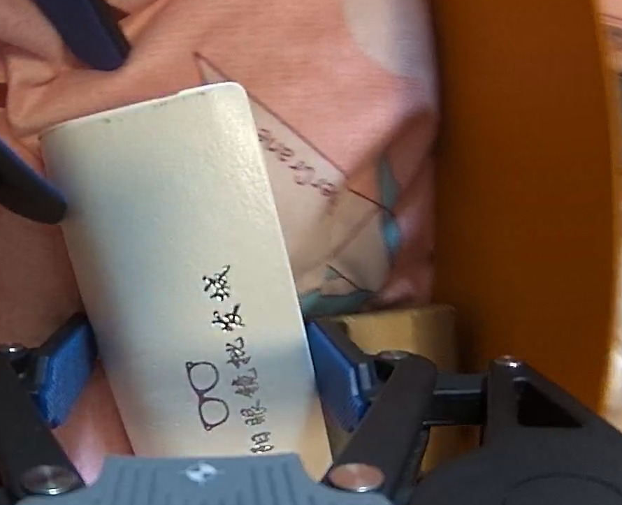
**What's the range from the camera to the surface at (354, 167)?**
Estimated at 0.191 metres.

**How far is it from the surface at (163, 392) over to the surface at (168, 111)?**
Somewhere around 0.067 metres.

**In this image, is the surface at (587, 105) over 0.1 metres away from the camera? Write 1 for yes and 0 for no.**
1

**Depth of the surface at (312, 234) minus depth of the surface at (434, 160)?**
-0.034 metres, approximately.

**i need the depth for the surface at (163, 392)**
About 0.121 metres from the camera.

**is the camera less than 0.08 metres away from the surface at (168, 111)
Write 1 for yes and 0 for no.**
0

